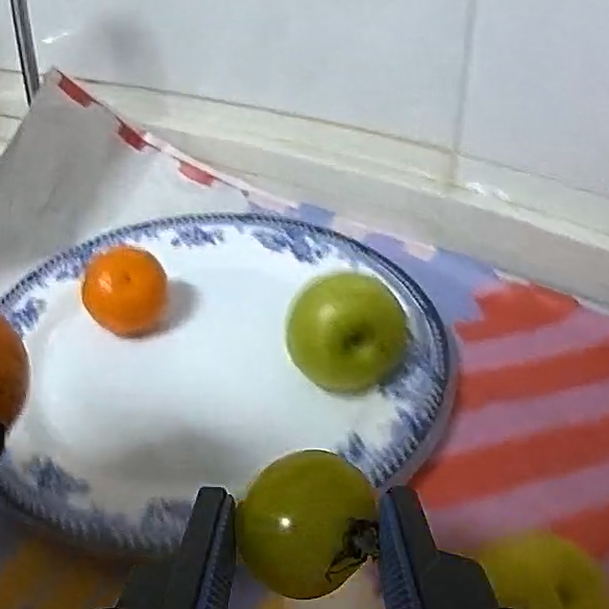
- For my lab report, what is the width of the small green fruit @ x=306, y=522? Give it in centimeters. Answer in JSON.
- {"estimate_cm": 2.9}
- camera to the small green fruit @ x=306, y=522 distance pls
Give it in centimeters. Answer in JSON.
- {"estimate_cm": 11.7}
